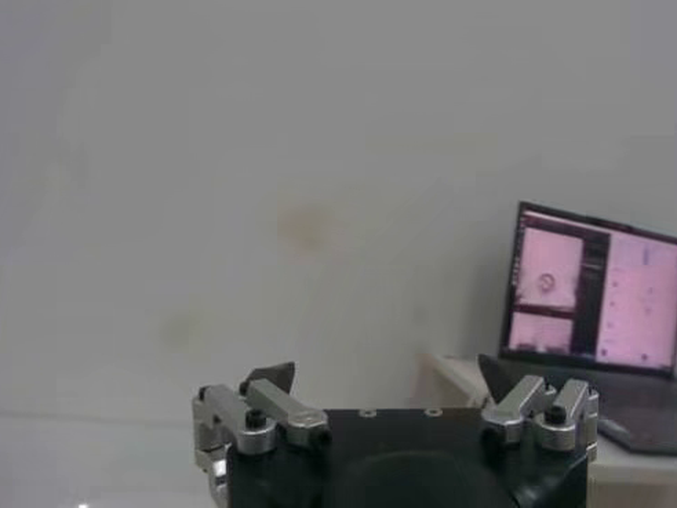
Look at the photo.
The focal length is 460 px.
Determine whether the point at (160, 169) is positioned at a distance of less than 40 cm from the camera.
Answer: no
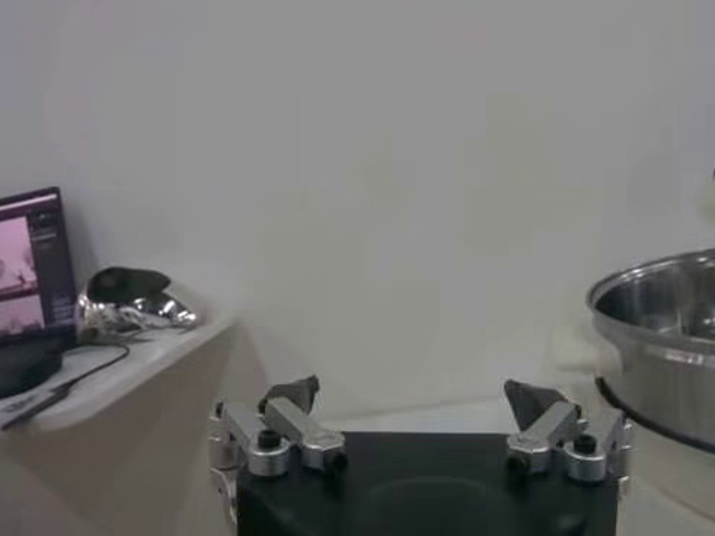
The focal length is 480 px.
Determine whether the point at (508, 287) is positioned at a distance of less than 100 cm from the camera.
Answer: yes
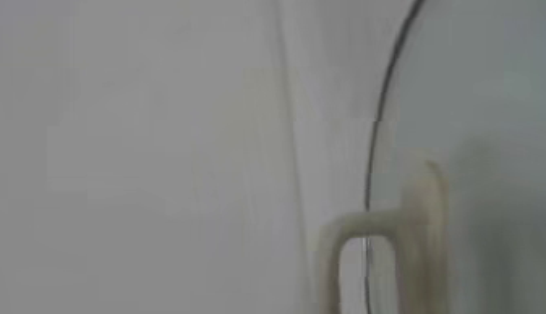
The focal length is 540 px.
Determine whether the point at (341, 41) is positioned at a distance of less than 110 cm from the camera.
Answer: yes
